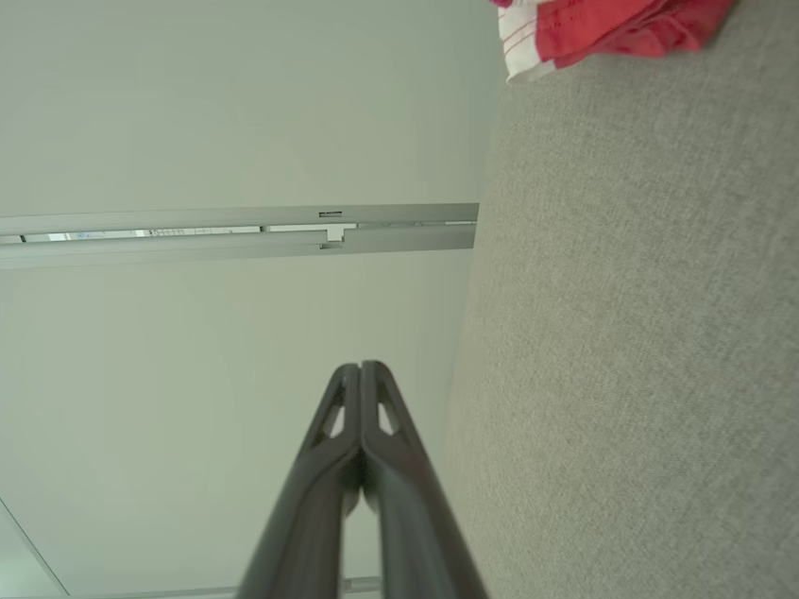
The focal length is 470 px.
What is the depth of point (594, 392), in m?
0.218
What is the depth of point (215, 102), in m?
0.609
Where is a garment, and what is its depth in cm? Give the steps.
Location: (557, 31)
Opposite edges: (502, 41), (706, 41)
Size in pixels = 706 − 502 = 204 px
Real size ≈ 7.5 cm
Depth = focal length × real size / size in pixels = 470 × 7.5 / 204 = 17.3 cm
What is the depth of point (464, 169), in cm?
68.4
